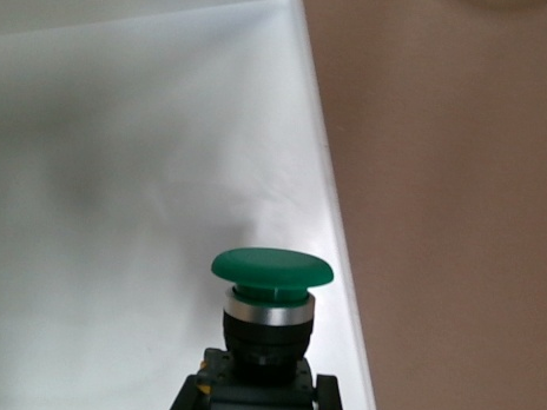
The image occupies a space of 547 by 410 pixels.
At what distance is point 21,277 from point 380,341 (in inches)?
8.96

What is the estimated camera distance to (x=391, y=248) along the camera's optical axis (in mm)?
316

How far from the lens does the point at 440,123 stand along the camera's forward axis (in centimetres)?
31.8

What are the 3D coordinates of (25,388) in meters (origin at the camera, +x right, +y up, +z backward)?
(-0.127, -0.094, -0.231)

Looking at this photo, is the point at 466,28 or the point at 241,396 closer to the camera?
the point at 241,396

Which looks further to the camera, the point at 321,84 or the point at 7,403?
the point at 321,84

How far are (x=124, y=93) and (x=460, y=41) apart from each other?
22.8 centimetres

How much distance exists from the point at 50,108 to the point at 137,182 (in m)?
0.055

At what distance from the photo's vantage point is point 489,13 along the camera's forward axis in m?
0.321

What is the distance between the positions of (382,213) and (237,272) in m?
0.191

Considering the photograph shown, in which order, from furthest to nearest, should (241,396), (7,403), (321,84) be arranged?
(321,84) > (7,403) > (241,396)

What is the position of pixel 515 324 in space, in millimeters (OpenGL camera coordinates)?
(181, -89, -326)

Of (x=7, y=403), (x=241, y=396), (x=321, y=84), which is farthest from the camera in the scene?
(x=321, y=84)

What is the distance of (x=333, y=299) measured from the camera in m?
0.244

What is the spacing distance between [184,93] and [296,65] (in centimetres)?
6.0

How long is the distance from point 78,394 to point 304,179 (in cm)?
16.3

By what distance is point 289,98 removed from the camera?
243 mm

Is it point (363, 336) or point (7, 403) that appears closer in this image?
point (7, 403)

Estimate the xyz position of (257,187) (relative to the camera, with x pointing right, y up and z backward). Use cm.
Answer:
(-0.8, 0.9, -24.2)

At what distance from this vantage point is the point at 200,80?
239 millimetres

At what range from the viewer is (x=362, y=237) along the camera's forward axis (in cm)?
31.4

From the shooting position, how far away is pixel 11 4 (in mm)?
213

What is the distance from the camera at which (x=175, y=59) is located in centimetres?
23.8
